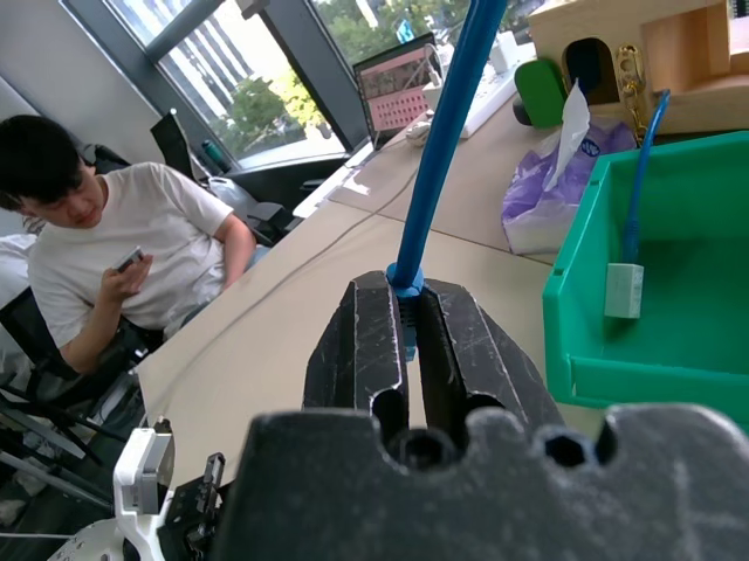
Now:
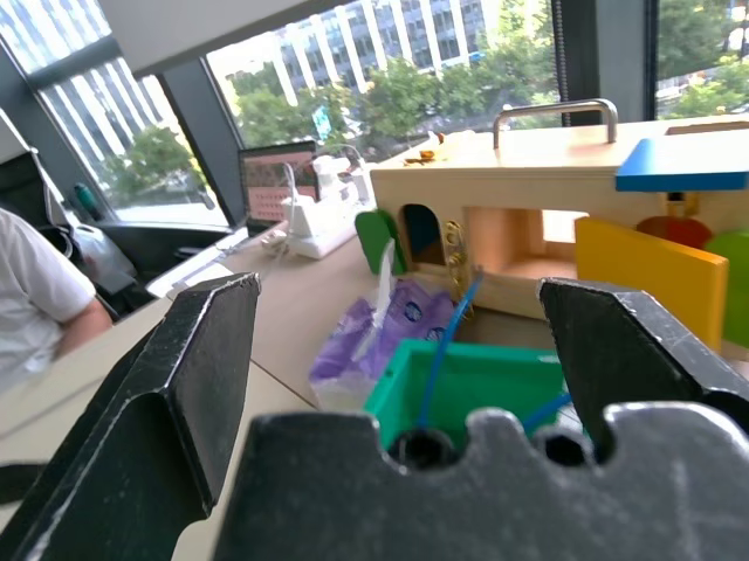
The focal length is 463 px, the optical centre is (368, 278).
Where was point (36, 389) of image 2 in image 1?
[244, 289]
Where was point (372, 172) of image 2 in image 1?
[528, 20]
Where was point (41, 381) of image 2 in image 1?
[245, 283]
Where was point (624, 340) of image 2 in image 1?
on the gripper
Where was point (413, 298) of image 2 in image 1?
[588, 138]
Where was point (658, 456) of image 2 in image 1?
on the gripper
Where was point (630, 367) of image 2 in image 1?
on the gripper
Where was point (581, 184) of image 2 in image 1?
out of view
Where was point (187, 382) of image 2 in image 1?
on the gripper
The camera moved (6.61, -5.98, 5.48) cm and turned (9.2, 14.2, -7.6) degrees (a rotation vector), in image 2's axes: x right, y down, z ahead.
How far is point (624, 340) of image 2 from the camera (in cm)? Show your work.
Same point in image 1: it moves with the camera, so can't triangulate
Depth ≈ 7.2 cm
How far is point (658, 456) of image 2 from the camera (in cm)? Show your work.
Same point in image 1: it moves with the camera, so can't triangulate
Depth ≈ 4.8 cm
